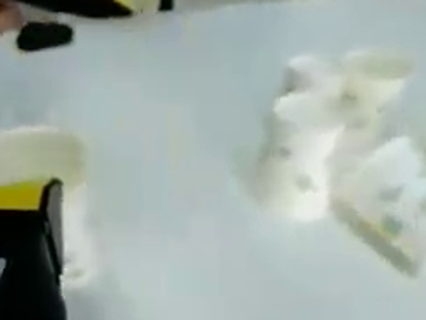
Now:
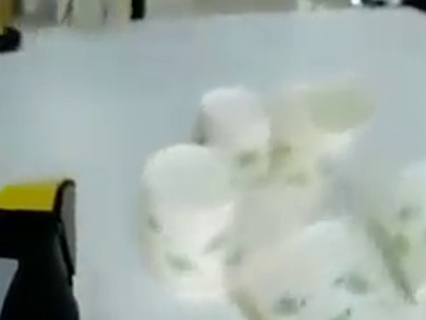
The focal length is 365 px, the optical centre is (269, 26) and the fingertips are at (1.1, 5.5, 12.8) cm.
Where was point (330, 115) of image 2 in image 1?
[382, 70]
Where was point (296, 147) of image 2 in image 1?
[358, 95]
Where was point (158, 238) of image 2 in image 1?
[287, 164]
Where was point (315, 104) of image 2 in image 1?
[367, 62]
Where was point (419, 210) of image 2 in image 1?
out of view
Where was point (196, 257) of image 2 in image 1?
[313, 175]
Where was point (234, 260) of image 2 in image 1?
[334, 177]
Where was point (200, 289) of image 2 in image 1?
[308, 207]
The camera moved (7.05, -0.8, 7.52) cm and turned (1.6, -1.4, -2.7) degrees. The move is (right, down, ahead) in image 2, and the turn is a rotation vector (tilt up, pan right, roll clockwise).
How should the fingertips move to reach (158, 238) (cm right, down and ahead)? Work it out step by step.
Same point in image 1: (287, 164)
Lens distortion: too large to triangulate
Estimated depth ≈ 16.3 cm
Right of the camera ≈ -5.9 cm
Down from the camera ≈ 11.2 cm
From the fingertips = (right, down, depth) - fingertips = (-5.9, 11.2, 16.3) - (1.1, 5.5, 12.8) = (-7.0, 5.7, 3.5) cm
Between the fingers? no
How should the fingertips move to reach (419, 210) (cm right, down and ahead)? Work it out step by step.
Same point in image 1: out of view, so can't triangulate
Estimated depth ≈ 19.9 cm
Right of the camera ≈ 9.7 cm
Down from the camera ≈ 11.8 cm
From the fingertips = (right, down, depth) - fingertips = (9.7, 11.8, 19.9) - (1.1, 5.5, 12.8) = (8.6, 6.3, 7.1) cm
Between the fingers? no
